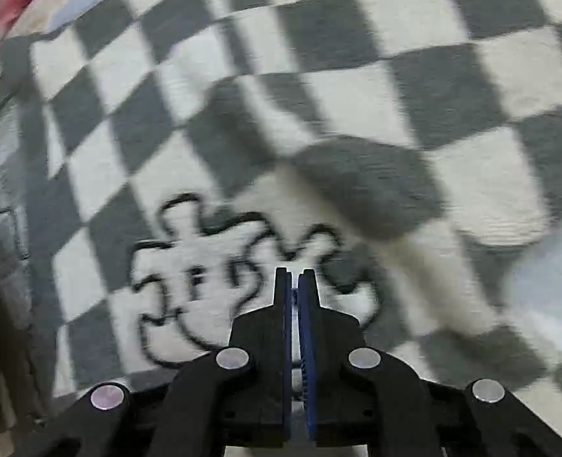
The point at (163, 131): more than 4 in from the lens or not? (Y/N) Y
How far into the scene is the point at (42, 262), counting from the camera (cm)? About 23.7 cm
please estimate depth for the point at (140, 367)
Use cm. About 19.8 cm
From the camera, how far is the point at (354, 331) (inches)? About 3.7 in
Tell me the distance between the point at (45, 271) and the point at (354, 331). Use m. About 0.226 m
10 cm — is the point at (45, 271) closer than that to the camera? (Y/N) N
